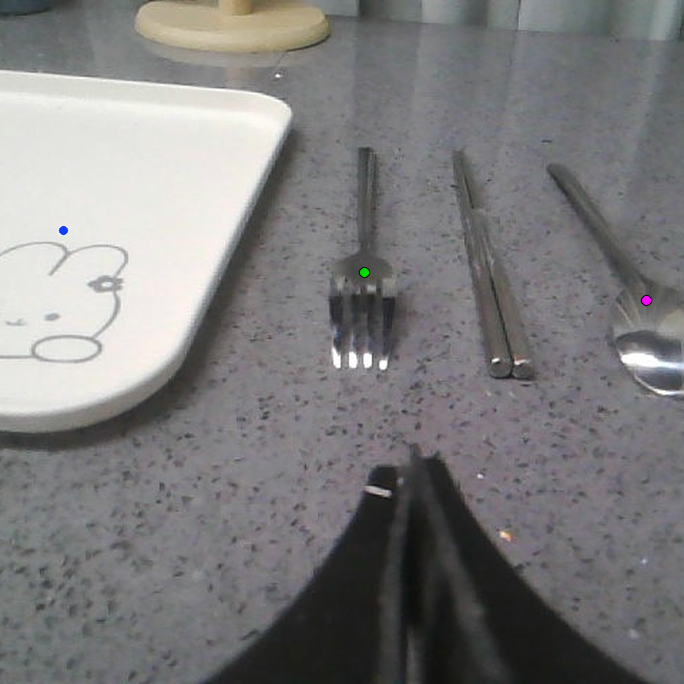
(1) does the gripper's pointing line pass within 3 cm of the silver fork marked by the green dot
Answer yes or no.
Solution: yes
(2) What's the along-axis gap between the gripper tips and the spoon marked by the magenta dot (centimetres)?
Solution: 15.4 cm
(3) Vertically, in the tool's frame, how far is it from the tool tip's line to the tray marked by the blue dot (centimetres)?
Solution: up by 0.8 cm
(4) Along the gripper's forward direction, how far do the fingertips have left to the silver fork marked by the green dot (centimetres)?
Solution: 13.5 cm
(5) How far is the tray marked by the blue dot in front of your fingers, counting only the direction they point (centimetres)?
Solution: 17.5 cm
